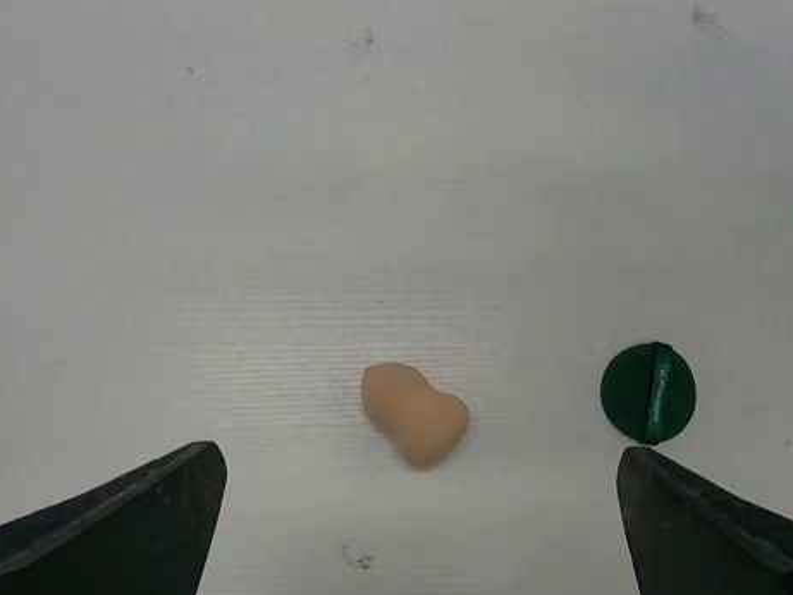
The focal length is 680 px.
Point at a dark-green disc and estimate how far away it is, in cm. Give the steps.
Pixel: (649, 387)
Endpoints: (614, 358), (684, 427)
Size in the image = sqrt((684 - 614)^2 + (427 - 358)^2) = 98 px
Actual size: about 5.0 cm
Depth = focal length * actual size / size in the image = 680 * 5.0 / 98 = 34.7 cm
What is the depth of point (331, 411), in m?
0.334
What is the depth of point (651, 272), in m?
0.360
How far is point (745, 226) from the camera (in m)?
0.369
